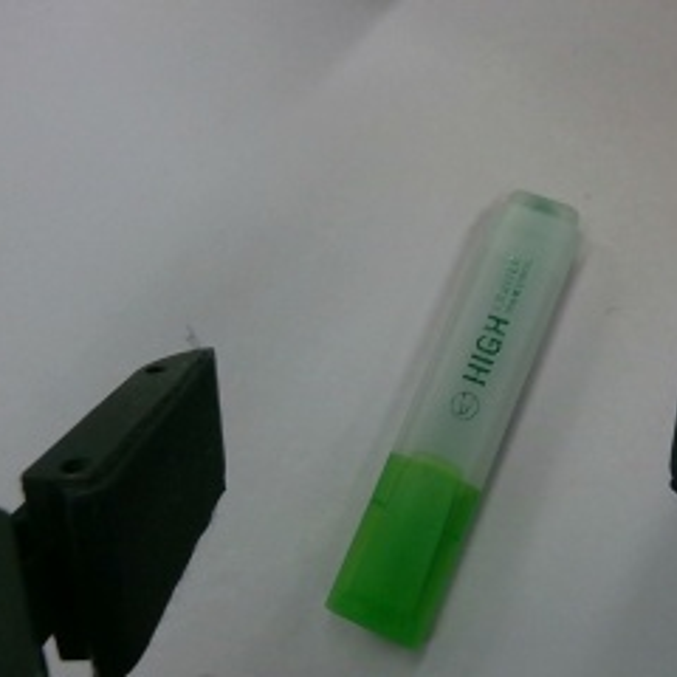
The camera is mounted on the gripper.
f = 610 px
Input: How wide should I open the fingers to get around the green highlighter seen at (407,545)?
Output: 1.0 in
Input: So how long's the green highlighter seen at (407,545)?
A) 7.3 in
B) 4.8 in
C) 2.0 in
D) 3.1 in
Output: B) 4.8 in
